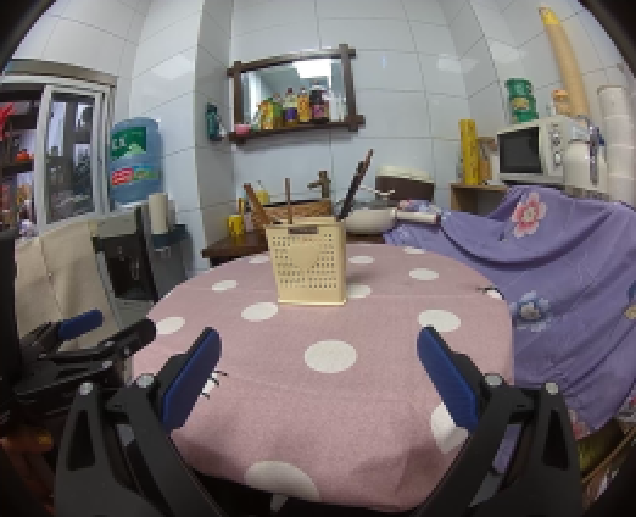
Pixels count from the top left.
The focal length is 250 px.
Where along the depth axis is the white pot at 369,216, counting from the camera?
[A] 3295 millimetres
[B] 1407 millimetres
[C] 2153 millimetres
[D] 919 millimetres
D
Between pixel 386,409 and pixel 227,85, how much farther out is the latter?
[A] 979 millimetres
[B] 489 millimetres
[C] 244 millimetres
A
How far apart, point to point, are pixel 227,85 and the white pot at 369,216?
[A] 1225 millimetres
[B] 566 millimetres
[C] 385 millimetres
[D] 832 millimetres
A
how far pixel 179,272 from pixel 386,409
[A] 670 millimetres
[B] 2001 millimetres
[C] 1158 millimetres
C
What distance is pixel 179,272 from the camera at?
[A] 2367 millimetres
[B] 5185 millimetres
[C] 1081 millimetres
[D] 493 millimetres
C
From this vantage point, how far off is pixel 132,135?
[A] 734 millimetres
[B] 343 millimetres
A
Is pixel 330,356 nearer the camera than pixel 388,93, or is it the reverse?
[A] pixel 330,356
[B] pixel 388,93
A
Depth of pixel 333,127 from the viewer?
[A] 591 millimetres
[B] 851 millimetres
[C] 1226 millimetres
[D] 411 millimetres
C
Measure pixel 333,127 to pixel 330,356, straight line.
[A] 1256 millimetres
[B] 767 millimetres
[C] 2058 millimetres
A
